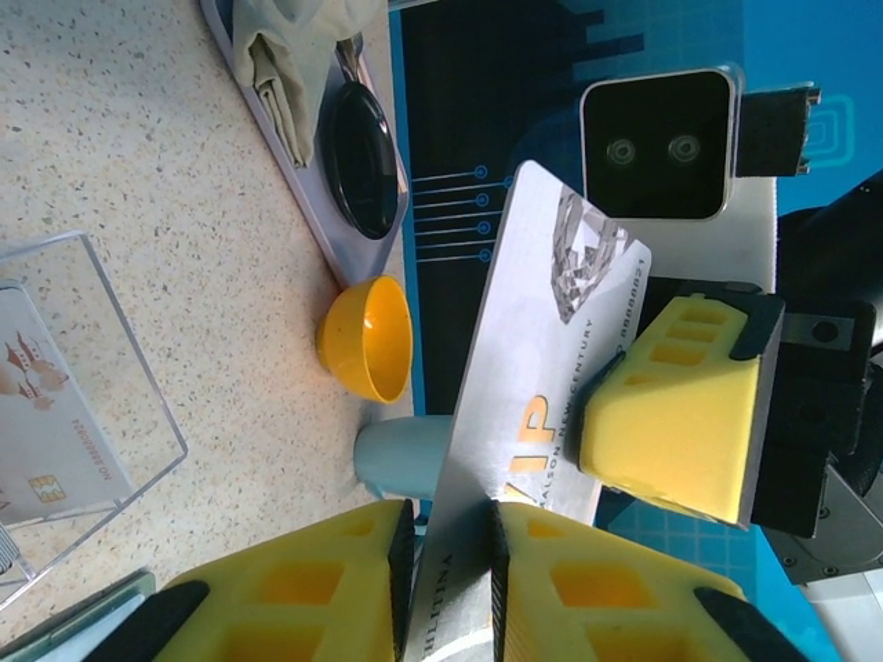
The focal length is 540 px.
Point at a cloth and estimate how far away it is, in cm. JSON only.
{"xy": [286, 40], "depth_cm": 34.6}
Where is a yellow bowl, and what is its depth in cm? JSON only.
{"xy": [375, 341], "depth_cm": 49.9}
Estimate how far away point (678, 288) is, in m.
0.157
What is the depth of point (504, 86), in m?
0.702
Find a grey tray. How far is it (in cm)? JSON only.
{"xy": [356, 258], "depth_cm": 53.0}
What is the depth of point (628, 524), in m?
0.694
